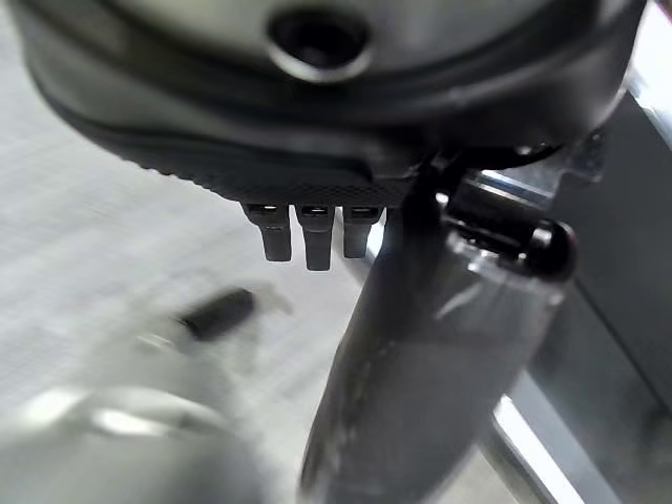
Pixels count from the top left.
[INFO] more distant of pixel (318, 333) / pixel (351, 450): pixel (318, 333)
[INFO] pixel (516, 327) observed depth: 6.1 centimeters
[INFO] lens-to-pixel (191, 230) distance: 57.4 centimeters
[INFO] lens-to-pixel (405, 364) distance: 6.7 centimeters
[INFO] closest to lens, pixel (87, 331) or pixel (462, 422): pixel (462, 422)
